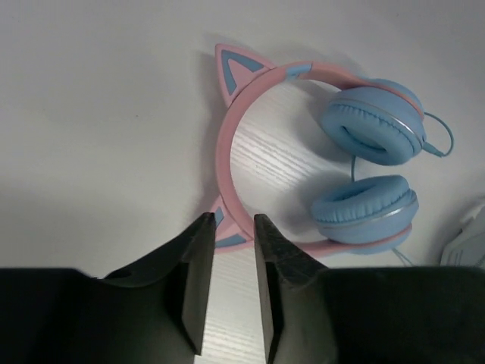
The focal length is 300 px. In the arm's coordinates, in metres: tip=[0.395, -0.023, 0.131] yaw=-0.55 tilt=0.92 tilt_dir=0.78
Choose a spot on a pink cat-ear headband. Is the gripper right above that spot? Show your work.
Pink cat-ear headband: pixel (224, 151)
Going straight down, the gripper lands at: (198, 204)
Offset right in the picture ≈ 0.018 m
Offset up in the picture ≈ 0.044 m
Picture right, in the arm's axes = (cos(yaw), sin(yaw)) = (cos(-0.55), sin(-0.55)) = (0.853, -0.523)
Picture up, in the arm's axes = (-sin(yaw), cos(yaw)) = (0.523, 0.853)
Move = offset right × picture right + offset up × picture up = 0.018 × (0.853, -0.523) + 0.044 × (0.523, 0.853) = (0.038, 0.028) m
Target = tip + move = (0.395, -0.023) + (0.038, 0.028) = (0.433, 0.005) m
Distance to move = √(0.038² + 0.028²) = 0.047 m
Lined up (within 0.02 m)? 0.047 ≥ 0.02, so no
